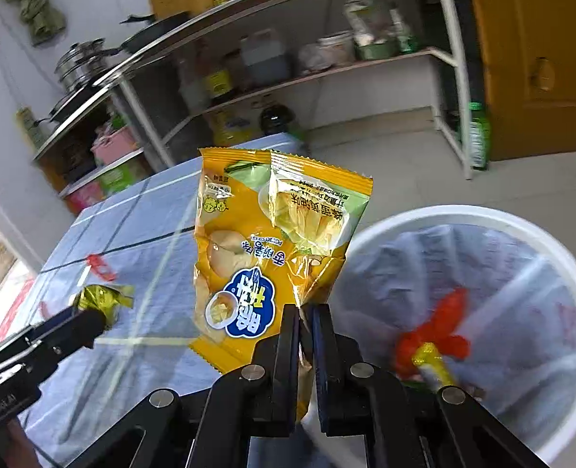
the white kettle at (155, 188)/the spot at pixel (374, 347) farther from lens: Not in view.
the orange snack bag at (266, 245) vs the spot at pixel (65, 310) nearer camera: The orange snack bag at (266, 245).
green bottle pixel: (479, 134)
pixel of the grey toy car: Grey toy car not found.
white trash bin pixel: (536, 302)
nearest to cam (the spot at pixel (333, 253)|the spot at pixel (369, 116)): The spot at pixel (333, 253).
